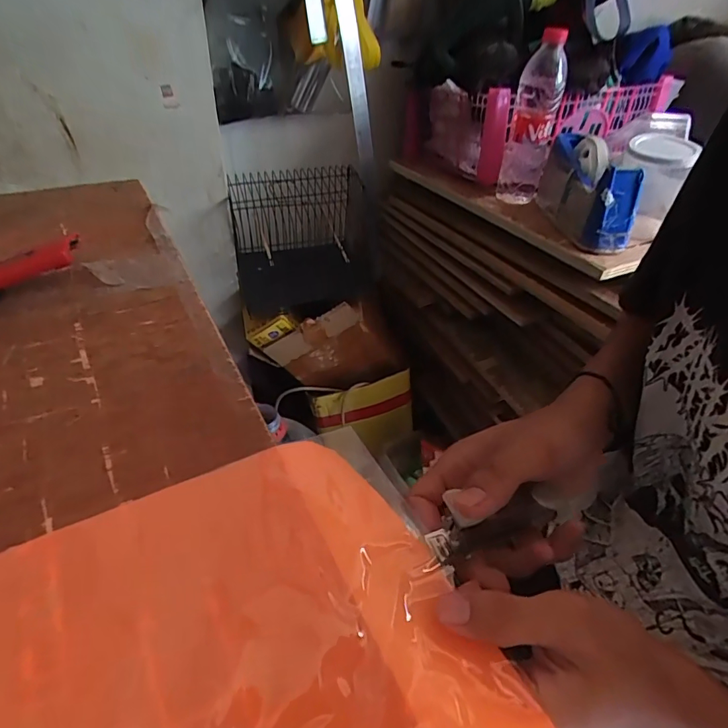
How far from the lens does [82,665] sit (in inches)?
6.98

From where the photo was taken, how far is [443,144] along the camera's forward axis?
83.4 cm

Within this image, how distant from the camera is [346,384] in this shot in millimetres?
1052

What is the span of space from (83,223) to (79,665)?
366 millimetres

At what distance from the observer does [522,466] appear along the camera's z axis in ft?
0.78

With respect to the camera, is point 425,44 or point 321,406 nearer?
point 425,44

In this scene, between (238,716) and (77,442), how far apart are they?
0.16 m

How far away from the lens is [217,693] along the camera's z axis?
17.6cm

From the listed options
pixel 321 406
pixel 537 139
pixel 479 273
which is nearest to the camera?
pixel 537 139

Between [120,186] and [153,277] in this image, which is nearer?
[153,277]

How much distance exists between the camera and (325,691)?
0.603 feet

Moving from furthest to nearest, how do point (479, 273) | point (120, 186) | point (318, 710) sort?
1. point (479, 273)
2. point (120, 186)
3. point (318, 710)

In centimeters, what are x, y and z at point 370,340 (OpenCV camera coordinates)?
(1.4, -4.7, 95.1)

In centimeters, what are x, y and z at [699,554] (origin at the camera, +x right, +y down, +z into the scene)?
(19.9, 11.3, 27.9)

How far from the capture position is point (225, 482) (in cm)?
24.1

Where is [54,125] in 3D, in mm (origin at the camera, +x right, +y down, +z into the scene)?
(-408, -314, 622)

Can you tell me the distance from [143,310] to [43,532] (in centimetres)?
16.7

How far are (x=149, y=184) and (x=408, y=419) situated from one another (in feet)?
2.32

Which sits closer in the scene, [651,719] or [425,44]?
[651,719]

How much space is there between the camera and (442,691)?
0.19 metres

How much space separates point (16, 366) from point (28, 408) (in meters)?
0.04

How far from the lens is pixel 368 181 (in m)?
0.90

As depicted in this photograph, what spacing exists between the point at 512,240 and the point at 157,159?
55.8 centimetres
